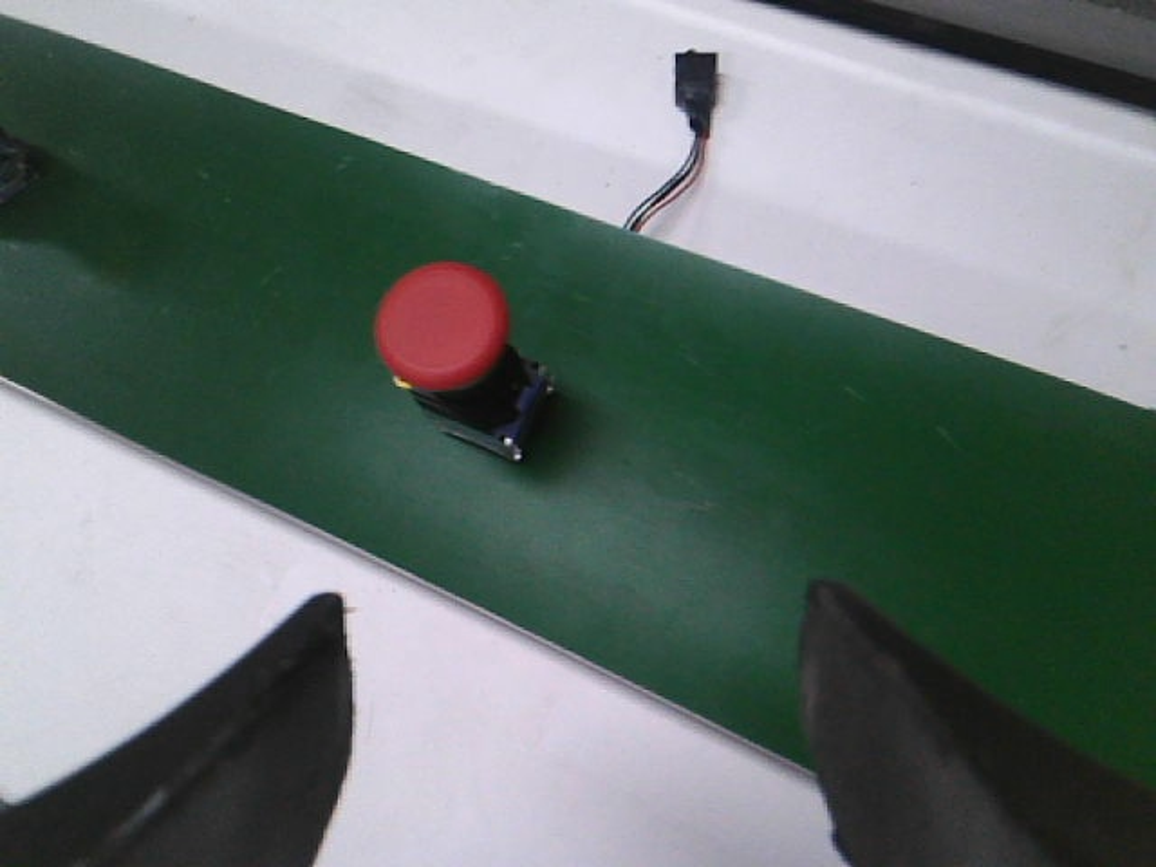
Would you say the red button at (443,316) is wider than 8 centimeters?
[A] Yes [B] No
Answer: [B]
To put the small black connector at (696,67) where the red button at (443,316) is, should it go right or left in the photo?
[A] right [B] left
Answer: [B]
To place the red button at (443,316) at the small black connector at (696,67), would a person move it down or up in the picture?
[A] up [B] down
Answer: [A]
